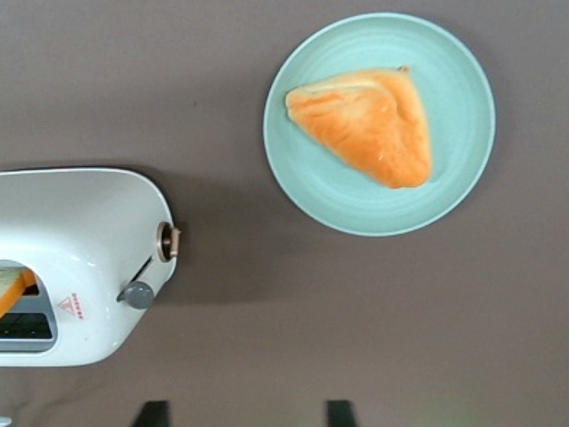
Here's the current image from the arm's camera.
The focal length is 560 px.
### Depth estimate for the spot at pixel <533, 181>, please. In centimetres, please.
51.1 centimetres

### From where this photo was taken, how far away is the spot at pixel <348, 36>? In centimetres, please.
47.6 centimetres

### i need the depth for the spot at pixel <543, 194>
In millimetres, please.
514 millimetres

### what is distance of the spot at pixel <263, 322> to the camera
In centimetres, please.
60.8 centimetres

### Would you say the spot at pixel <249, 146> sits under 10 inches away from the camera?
no

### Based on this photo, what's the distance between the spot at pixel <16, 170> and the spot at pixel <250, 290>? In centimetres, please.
27.2 centimetres

